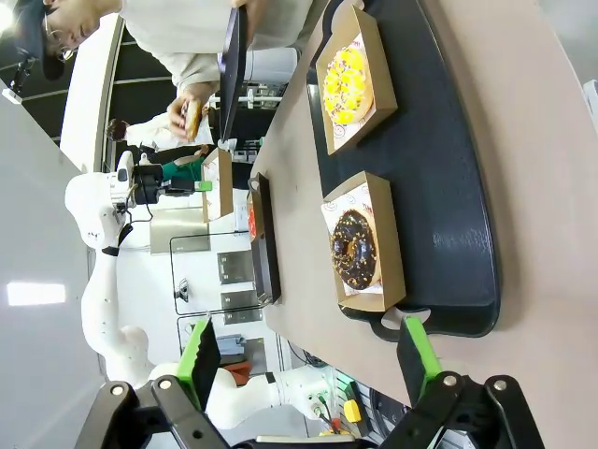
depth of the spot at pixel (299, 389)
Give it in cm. 97.7 centimetres
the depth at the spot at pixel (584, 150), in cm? 14.6 centimetres
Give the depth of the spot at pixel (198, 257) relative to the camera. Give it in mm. 4138 millimetres
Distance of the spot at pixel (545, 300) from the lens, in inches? 7.2 inches
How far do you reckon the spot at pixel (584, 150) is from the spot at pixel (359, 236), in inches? 9.7 inches
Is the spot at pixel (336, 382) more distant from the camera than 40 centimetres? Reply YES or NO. YES
